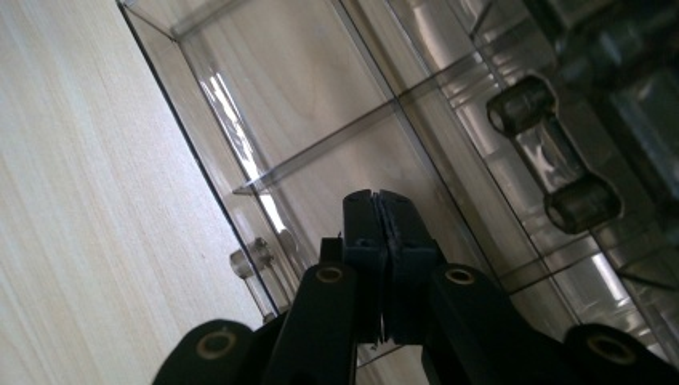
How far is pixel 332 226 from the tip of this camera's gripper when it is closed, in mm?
26

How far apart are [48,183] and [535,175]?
186mm

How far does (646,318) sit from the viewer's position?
0.120 meters

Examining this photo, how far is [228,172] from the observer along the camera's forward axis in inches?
5.56

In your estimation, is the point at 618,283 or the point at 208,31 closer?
the point at 618,283

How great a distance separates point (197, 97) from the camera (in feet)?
0.471

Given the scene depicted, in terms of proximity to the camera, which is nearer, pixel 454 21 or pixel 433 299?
pixel 433 299

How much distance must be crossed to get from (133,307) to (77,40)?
119 millimetres

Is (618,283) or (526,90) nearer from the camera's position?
(526,90)

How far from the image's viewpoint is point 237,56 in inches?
5.58

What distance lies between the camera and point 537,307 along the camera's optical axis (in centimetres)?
12.5

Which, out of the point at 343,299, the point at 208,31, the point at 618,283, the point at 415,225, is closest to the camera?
the point at 343,299

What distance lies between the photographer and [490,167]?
127 millimetres

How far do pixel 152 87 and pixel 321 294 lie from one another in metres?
0.129

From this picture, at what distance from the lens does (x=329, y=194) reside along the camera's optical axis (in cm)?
13.5

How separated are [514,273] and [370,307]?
0.246 ft

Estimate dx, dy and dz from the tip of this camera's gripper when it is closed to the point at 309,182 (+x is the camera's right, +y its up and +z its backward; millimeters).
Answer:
(-20, 11, -24)

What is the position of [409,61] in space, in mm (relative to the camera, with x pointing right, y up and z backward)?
(27, 50, -132)

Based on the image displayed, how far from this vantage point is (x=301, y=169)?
0.137m

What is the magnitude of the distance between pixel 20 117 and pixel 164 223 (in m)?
0.084

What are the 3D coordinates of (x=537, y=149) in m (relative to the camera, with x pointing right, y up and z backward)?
(0.044, 0.009, -0.077)

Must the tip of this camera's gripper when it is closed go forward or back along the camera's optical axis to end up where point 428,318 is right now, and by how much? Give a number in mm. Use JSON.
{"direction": "back", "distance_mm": 39}

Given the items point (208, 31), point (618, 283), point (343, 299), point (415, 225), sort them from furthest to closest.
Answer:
point (208, 31) → point (618, 283) → point (415, 225) → point (343, 299)

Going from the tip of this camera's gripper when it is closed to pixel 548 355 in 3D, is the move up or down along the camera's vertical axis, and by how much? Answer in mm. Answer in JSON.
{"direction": "down", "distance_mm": 17}

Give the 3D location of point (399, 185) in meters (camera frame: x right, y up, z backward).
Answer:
(0.023, 0.003, -0.132)

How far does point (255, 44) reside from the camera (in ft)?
0.462

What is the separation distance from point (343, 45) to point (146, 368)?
0.506 feet
